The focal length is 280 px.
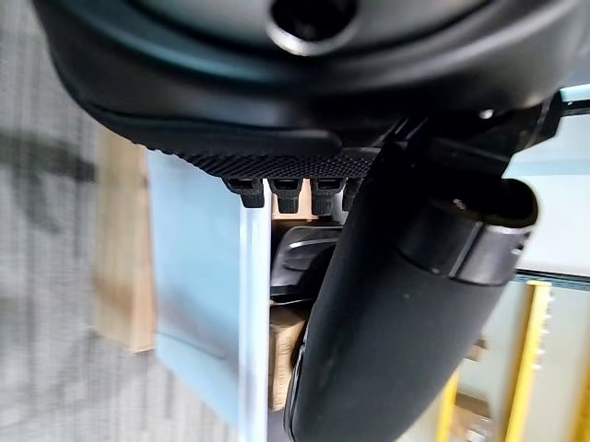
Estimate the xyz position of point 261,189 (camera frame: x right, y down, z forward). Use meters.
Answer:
(-0.026, -0.025, 0.152)

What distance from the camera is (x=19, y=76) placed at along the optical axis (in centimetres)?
48.8

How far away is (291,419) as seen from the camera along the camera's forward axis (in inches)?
3.08

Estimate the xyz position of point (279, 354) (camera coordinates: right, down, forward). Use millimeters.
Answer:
(-47, 190, 439)

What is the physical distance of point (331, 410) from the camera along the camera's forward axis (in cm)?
6.7

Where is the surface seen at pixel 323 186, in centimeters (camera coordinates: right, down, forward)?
(0.7, -2.4, 13.9)

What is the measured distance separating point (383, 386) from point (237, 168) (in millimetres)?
77

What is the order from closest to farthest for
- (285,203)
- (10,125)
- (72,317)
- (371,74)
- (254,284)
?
(371,74)
(285,203)
(254,284)
(10,125)
(72,317)

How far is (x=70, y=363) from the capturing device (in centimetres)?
58.4

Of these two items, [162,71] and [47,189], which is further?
[47,189]

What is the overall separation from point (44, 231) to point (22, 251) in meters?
0.050

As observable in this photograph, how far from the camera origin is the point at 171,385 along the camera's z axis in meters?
0.779

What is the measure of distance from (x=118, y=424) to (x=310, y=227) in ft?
2.256

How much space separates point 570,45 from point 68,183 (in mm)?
745

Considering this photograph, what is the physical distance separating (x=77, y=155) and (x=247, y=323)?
544 mm

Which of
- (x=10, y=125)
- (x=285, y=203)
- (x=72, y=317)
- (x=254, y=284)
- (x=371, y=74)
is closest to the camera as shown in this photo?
(x=371, y=74)

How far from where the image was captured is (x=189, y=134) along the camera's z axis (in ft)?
0.189

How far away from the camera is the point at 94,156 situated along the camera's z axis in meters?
0.592

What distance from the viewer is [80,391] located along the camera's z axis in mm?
602

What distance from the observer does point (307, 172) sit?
0.094 meters

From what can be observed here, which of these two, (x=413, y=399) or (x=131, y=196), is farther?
(x=131, y=196)

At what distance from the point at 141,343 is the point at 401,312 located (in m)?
0.607

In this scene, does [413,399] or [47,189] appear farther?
[47,189]
